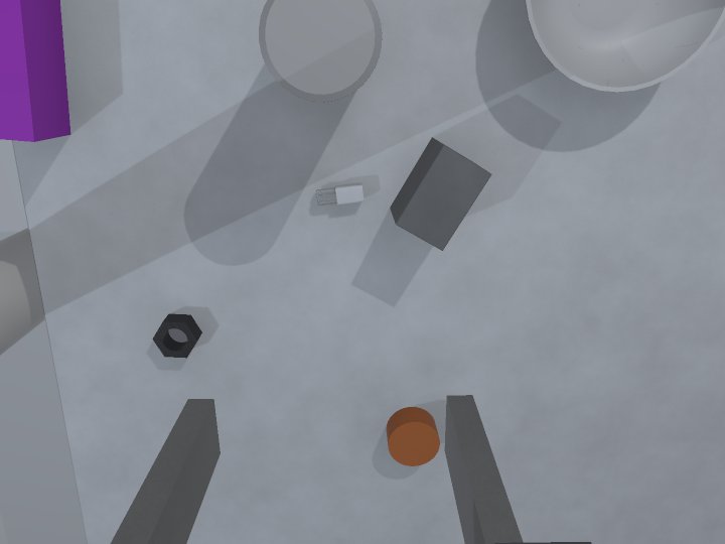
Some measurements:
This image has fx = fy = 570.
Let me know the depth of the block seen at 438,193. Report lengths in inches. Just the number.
15.5
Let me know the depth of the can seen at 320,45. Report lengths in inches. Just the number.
11.8
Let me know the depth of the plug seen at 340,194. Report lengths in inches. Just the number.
17.2
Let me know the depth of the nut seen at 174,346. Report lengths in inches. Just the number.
18.9
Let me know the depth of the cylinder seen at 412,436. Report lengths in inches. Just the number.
19.5
